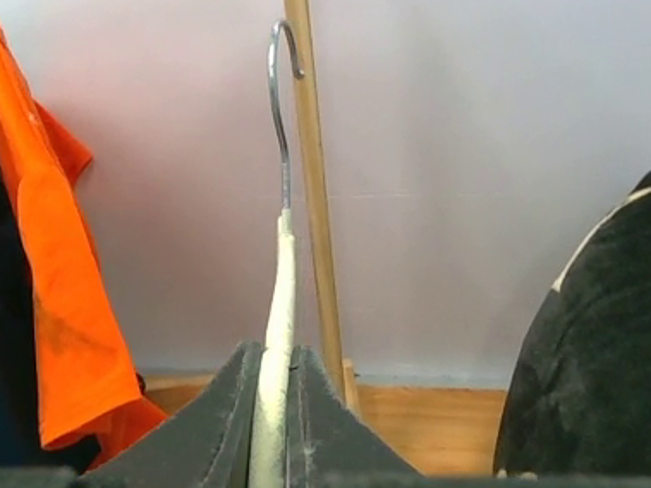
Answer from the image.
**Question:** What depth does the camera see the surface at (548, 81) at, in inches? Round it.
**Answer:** Approximately 26 inches.

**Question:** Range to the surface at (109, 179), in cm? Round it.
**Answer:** Approximately 78 centimeters.

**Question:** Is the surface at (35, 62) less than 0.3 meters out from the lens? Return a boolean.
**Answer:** False

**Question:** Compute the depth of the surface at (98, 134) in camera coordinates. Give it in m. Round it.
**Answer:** Approximately 0.76 meters.

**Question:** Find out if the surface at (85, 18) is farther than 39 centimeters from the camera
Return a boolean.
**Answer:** True

